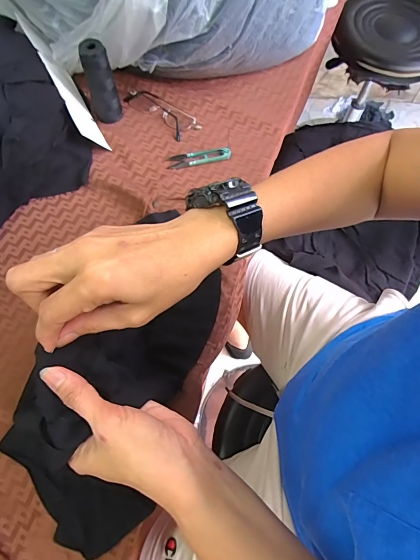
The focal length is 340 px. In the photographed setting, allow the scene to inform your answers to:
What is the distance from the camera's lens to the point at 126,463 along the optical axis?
0.752ft

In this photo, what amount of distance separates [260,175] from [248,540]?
460 millimetres

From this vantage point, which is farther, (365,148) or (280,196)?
(365,148)

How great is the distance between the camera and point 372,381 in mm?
286

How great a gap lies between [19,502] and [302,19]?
0.77 meters

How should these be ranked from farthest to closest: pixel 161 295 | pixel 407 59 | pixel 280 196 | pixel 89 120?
1. pixel 407 59
2. pixel 89 120
3. pixel 280 196
4. pixel 161 295

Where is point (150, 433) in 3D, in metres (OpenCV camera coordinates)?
(-0.041, 0.105, 0.234)

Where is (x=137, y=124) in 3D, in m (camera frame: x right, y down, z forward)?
(-0.120, -0.256, 0.565)

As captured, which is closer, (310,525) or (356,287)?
(310,525)

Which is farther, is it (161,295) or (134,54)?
(134,54)

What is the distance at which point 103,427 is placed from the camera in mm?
234

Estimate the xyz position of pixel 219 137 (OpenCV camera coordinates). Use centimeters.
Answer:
(1.6, -23.5, 56.3)

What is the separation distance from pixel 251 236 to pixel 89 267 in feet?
0.40

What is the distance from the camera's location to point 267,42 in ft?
1.79

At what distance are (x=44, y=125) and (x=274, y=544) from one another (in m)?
0.54

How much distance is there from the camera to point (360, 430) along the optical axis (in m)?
0.30

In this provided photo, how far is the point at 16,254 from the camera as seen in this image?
0.47 meters

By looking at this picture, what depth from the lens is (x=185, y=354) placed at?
16.75 inches

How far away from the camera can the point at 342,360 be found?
0.35m

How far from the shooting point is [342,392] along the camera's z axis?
12.60 inches

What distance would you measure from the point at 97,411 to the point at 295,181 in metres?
0.24

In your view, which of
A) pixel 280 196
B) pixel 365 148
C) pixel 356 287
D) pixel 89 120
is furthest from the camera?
pixel 356 287

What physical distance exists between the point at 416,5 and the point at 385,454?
1.18m
